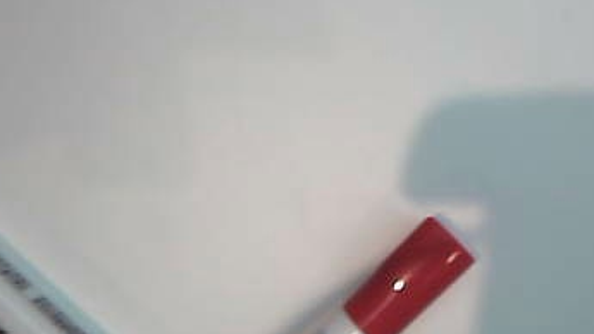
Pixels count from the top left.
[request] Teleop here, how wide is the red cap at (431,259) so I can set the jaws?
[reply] 0.6 inches.
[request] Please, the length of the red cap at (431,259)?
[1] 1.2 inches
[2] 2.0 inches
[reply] 1
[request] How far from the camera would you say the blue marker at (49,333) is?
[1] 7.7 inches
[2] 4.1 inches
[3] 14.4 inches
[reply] 1
